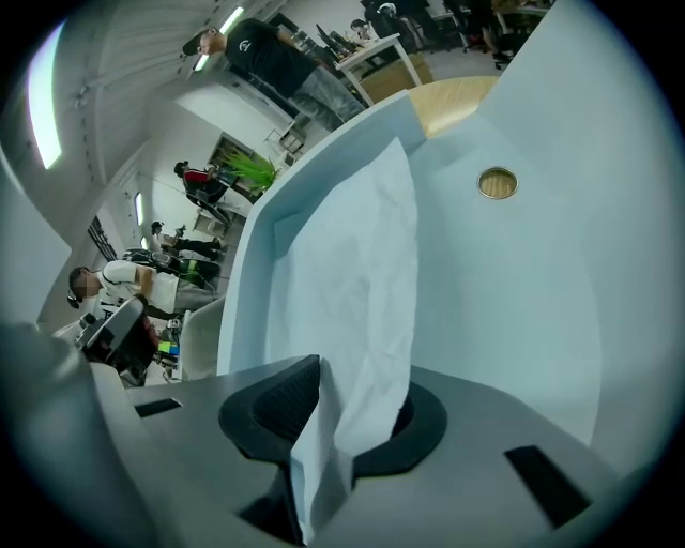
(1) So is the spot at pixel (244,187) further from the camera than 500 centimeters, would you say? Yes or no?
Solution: no
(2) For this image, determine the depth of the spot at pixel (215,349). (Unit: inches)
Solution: Estimated at 20.3 inches.
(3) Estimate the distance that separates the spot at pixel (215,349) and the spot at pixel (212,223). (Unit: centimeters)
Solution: ~356.0 centimeters
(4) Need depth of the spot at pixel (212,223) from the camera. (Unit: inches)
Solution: 112.7 inches.
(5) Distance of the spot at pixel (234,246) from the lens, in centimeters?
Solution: Estimated at 252.7 centimeters.
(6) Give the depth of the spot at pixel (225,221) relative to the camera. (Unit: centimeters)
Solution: 214.7 centimeters from the camera.
